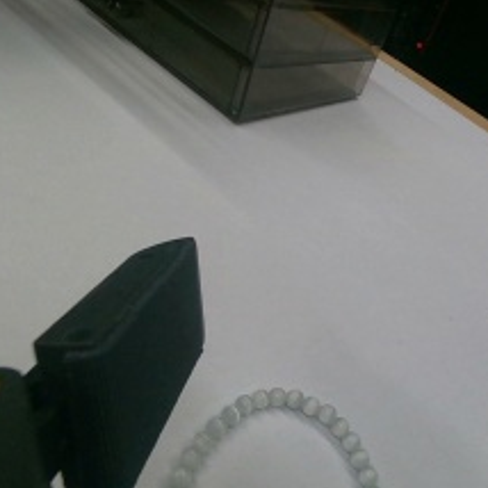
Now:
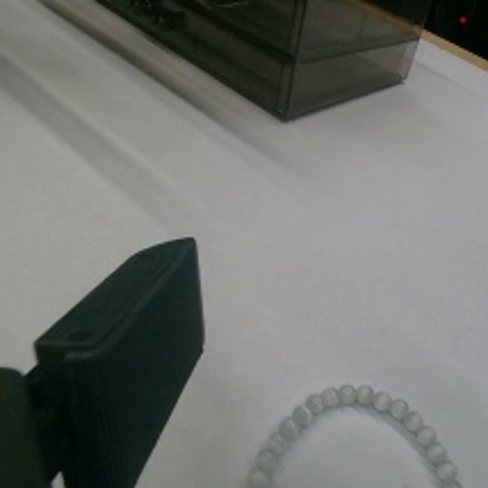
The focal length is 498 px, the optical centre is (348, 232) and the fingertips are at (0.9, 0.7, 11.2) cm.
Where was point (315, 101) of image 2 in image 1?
[269, 107]
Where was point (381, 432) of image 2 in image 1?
[308, 435]
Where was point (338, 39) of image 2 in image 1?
[298, 49]
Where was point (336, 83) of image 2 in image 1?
[291, 91]
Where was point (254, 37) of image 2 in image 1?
[213, 36]
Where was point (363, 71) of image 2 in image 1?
[319, 84]
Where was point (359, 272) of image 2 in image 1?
[298, 278]
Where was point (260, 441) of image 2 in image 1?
[186, 439]
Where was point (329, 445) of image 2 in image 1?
[255, 446]
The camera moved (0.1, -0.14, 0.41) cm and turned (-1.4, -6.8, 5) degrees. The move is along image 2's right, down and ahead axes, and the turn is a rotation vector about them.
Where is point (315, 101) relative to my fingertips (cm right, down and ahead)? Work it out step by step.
In image 1: (269, 107)
Lens distortion: small
With the camera's turn undone = (269, 107) rotated by (1.4, 6.8, -5) degrees = (317, 100)
Shift in x = 317 - 315 = 2 px, too small to triangulate
Depth ≈ 29.7 cm
Right of the camera = (x - centre x) * depth / focal length = (315 - 348) * 29.7 / 498 = -2.0 cm
Down from the camera = (y - centre y) * depth / focal length = (101 - 232) * 29.7 / 498 = -7.8 cm
From the fingertips = (right, down, depth) - fingertips = (-2.0, -7.8, 29.7) - (0.9, 0.7, 11.2) = (-2.9, -8.5, 18.5) cm
Would closing now pinch that exact spot? no
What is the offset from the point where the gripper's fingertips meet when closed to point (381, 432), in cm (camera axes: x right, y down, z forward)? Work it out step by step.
In image 1: (308, 435)
Lens distortion: small, but the shift is too small to rely on once the turn is undone
Depth ≈ 15.1 cm
Right of the camera = (x - centre x) * depth / focal length = (381 - 348) * 15.1 / 498 = 1.0 cm
Down from the camera = (y - centre y) * depth / focal length = (432 - 232) * 15.1 / 498 = 6.1 cm
From the fingertips = (right, down, depth) - fingertips = (1.0, 6.1, 15.1) - (0.9, 0.7, 11.2) = (0.1, 5.4, 3.9) cm
Would closing now pinch that exact spot? no
